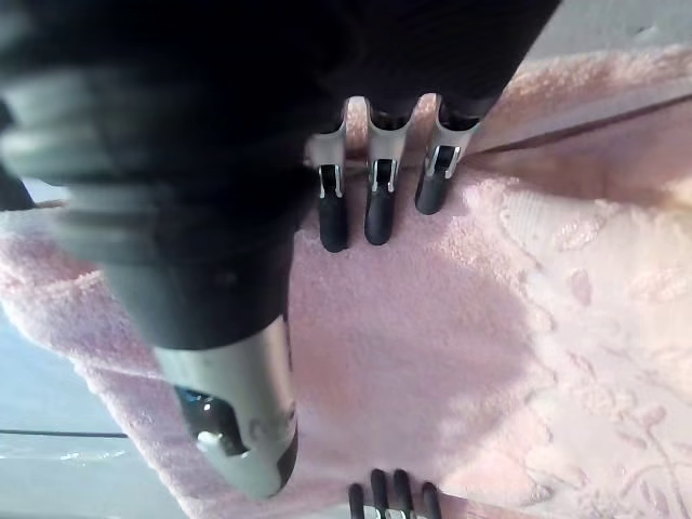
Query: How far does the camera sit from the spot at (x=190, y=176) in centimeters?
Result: 4.3 cm.
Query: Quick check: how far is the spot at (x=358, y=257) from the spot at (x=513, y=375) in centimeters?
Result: 12.9 cm.
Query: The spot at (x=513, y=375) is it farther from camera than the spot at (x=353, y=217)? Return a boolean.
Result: True
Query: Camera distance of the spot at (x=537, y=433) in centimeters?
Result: 21.5 cm.
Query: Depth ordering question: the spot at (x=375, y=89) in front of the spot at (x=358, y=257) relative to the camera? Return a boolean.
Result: True
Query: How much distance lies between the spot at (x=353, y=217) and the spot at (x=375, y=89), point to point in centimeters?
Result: 9.2 cm.
